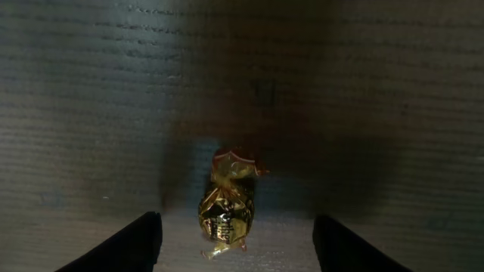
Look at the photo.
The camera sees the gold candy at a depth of 9 centimeters.
